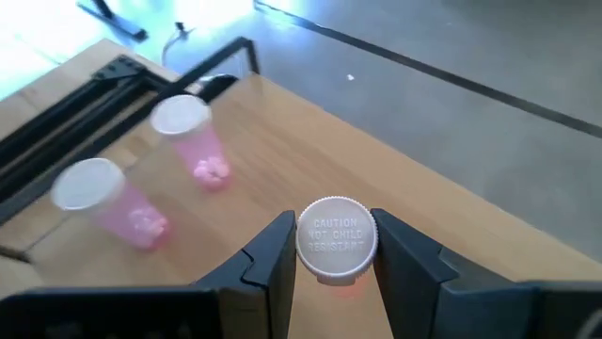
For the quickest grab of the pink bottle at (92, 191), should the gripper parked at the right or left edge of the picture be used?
left
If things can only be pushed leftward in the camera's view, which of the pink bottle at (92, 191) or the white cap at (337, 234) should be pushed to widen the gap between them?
the pink bottle
